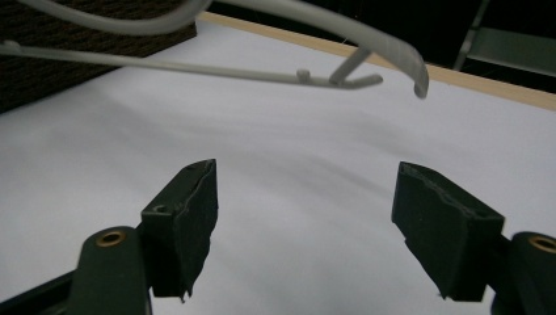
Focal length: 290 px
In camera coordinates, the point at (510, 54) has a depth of 134.2 centimeters.
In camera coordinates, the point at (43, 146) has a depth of 29.4 centimeters.
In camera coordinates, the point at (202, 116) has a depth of 32.4 centimeters.
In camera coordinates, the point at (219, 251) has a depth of 20.1 centimeters.
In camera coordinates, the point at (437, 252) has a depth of 7.7 centimeters.
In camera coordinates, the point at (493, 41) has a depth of 134.8 centimeters.
